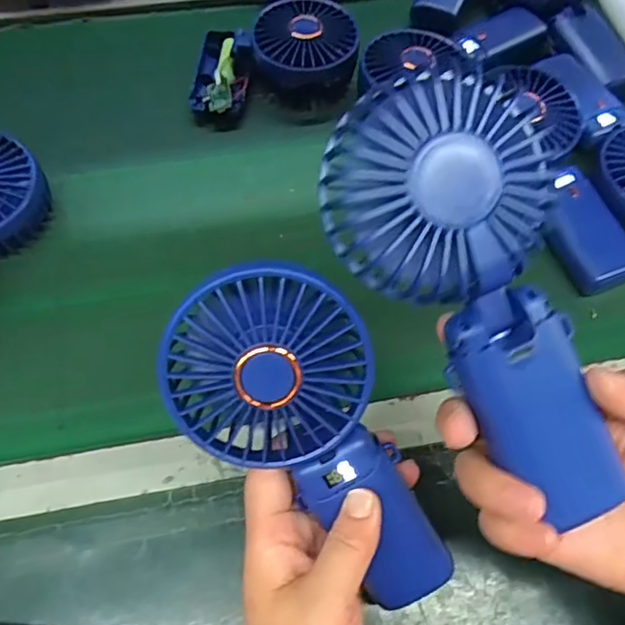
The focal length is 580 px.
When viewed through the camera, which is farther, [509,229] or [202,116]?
[202,116]

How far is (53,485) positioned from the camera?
34.2 centimetres

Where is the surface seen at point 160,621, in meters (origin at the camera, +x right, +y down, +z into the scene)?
(-0.081, 0.164, 0.308)

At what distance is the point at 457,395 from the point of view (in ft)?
0.75

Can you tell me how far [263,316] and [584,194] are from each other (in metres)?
0.28

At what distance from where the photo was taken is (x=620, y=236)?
0.40 metres

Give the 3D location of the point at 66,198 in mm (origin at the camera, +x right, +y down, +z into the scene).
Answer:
(-186, -86, 439)

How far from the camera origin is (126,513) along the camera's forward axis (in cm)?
32.6

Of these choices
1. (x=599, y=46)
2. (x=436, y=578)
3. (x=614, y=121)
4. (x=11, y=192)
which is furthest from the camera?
(x=599, y=46)

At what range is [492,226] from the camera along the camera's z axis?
7.98 inches

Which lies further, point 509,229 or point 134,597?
point 134,597

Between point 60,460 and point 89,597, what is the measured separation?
0.08 meters

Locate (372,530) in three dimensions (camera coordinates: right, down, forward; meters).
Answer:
(0.026, 0.094, 0.249)

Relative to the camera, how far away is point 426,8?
1.699 feet

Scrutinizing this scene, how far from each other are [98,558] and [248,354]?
0.17 m

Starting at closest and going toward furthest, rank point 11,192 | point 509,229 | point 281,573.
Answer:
point 509,229, point 281,573, point 11,192

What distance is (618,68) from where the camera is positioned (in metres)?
0.48

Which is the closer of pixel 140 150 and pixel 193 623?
pixel 193 623

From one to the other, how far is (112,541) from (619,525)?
25.4cm

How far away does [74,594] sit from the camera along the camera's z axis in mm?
313

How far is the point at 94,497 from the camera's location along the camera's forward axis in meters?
0.34

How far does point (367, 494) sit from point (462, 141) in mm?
154
